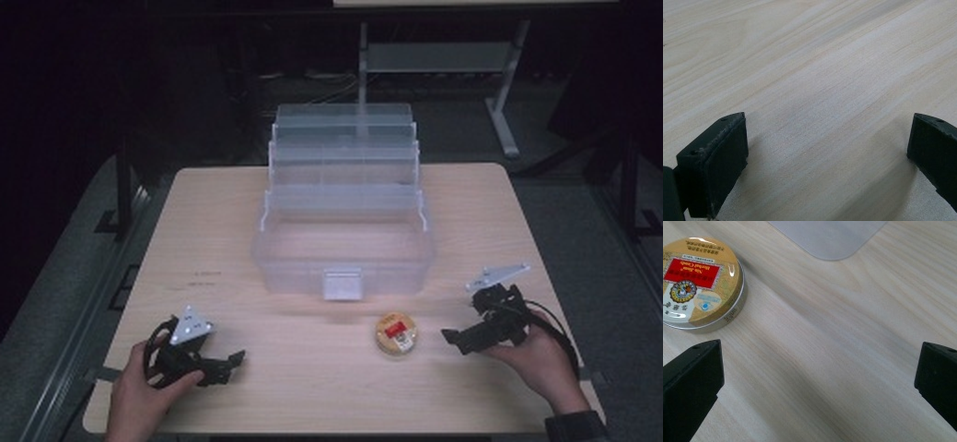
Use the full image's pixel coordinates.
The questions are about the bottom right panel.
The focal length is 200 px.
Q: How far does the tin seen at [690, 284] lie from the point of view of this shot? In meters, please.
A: 0.132
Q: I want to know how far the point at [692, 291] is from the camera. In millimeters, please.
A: 131
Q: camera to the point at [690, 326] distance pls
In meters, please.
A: 0.129
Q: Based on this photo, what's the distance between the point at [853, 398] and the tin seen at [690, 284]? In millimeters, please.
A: 136
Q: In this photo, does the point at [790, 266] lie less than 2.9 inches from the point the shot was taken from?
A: No
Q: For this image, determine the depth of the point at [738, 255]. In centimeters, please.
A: 16.9
